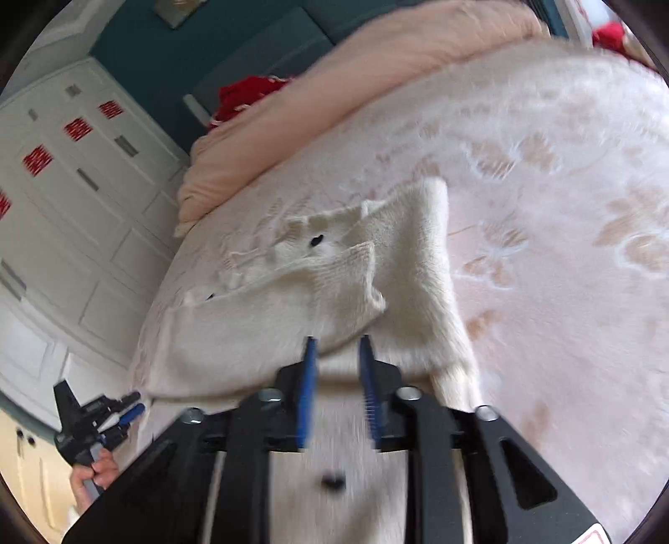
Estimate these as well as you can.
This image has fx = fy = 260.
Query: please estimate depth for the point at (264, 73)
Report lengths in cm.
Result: About 113.0 cm.
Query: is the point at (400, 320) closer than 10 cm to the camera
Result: No.
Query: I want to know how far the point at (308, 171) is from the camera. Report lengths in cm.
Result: Estimated at 52.8 cm.
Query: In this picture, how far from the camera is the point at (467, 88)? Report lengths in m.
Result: Close to 0.390 m.
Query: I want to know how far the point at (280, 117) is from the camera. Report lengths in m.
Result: The depth is 0.643 m.
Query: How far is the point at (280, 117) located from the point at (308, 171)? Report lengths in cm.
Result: Looks like 28.8 cm.
